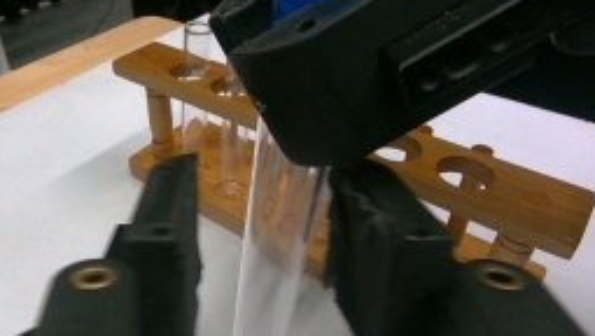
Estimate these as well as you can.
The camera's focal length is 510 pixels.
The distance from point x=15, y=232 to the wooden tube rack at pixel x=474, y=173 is 25.2 cm.
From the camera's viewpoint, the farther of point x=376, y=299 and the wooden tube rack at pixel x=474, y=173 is the wooden tube rack at pixel x=474, y=173.
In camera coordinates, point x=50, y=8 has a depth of 217.5 cm.
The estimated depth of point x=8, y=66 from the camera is 162.1 cm.
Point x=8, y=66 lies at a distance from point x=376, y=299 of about 187.7 cm.
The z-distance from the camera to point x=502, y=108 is 43.0 cm.
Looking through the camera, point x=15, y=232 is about 28.3 cm away.
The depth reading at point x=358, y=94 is 7.7 cm.
